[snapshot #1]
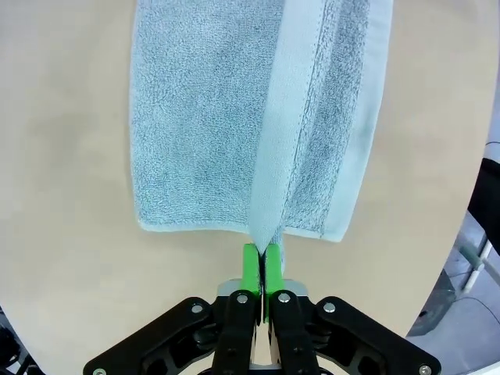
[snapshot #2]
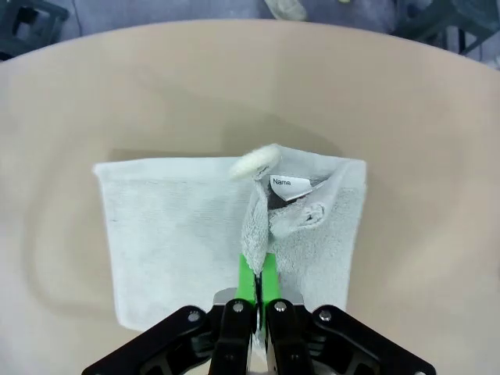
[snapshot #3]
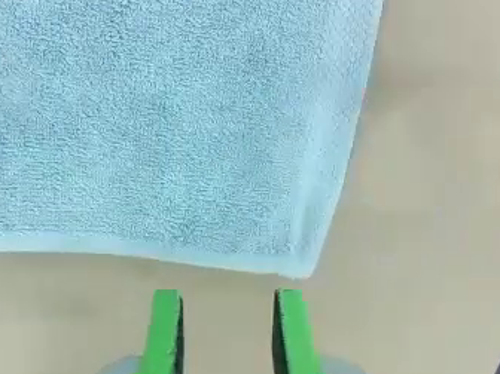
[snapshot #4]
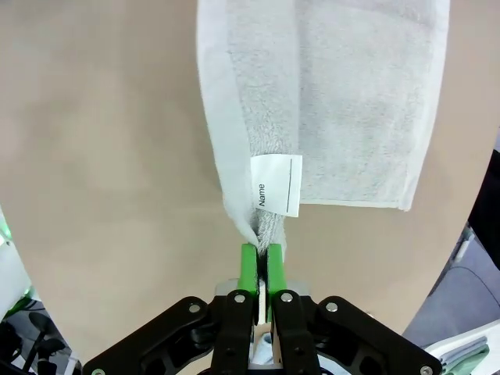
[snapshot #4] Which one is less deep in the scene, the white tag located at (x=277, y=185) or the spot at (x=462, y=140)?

the white tag located at (x=277, y=185)

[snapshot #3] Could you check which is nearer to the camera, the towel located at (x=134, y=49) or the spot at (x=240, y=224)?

the towel located at (x=134, y=49)

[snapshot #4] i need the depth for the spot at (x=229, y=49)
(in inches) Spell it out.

eight inches

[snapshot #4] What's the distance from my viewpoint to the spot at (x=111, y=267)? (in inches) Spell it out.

twelve inches

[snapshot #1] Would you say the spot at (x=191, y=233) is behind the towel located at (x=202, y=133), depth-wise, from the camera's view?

yes

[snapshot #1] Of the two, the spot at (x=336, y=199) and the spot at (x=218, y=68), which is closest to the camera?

the spot at (x=218, y=68)

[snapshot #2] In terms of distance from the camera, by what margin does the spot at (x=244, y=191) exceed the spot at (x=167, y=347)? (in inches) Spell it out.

six inches

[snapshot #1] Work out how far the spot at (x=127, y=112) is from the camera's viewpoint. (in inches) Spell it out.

eight inches

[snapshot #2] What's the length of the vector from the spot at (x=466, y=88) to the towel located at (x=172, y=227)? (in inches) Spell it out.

twelve inches

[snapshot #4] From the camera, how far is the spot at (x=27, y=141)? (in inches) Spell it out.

nine inches

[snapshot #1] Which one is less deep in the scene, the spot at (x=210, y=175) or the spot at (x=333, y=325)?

the spot at (x=333, y=325)

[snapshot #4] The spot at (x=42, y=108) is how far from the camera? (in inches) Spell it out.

eight inches

